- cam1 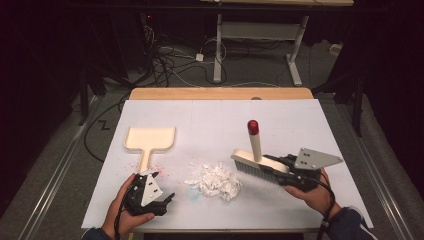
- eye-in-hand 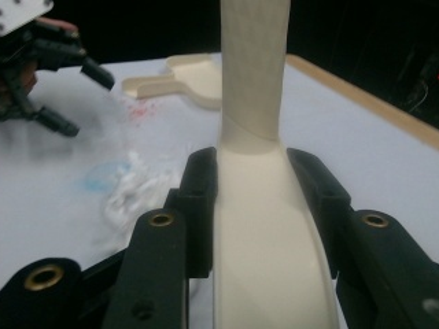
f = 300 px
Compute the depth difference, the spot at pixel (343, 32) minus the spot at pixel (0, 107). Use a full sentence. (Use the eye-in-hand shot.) Taking the spot at pixel (0, 107) as the reference, the spot at pixel (343, 32) is farther away by 40.6 in.
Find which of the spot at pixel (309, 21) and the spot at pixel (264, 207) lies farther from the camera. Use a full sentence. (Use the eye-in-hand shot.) Ranking the spot at pixel (309, 21) and the spot at pixel (264, 207) by depth, the farther comes out as the spot at pixel (309, 21).
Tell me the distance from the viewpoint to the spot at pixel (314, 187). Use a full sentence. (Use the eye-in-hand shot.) The z-distance from the camera to the spot at pixel (314, 187) is 3.2 in.
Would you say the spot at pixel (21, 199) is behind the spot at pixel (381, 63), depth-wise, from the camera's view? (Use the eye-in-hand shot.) No.
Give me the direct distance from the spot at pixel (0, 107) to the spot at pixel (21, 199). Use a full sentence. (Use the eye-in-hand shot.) The straight-line distance between the spot at pixel (0, 107) and the spot at pixel (21, 199) is 3.6 in.
